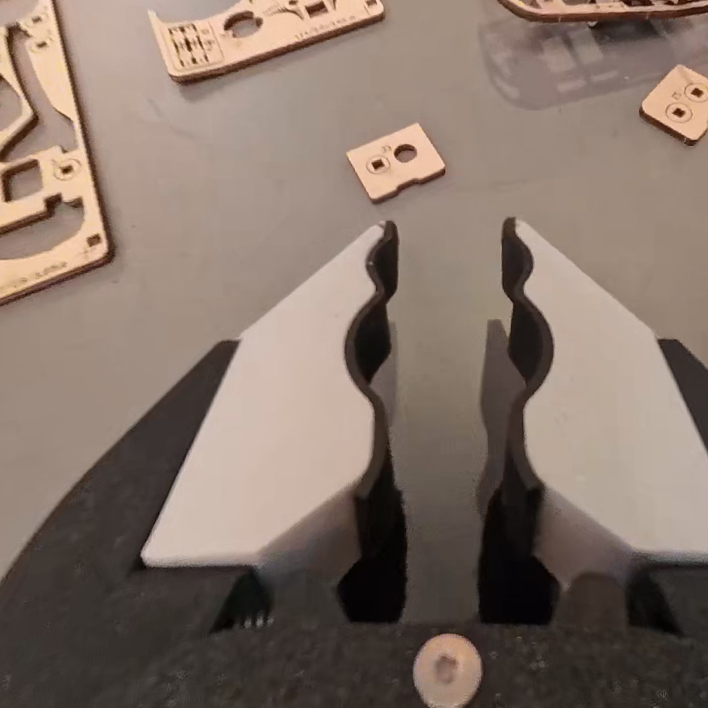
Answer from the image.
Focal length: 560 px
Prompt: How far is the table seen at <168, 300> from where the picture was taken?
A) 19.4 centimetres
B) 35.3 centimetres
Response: A) 19.4 centimetres

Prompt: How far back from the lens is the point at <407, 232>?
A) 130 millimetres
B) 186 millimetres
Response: B) 186 millimetres

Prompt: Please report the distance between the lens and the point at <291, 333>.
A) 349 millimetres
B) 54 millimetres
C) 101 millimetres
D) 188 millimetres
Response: C) 101 millimetres

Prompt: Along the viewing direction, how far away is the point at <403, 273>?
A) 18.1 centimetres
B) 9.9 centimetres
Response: A) 18.1 centimetres

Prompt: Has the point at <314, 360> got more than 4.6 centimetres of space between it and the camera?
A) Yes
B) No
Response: A) Yes

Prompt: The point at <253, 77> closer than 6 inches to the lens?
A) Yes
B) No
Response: B) No

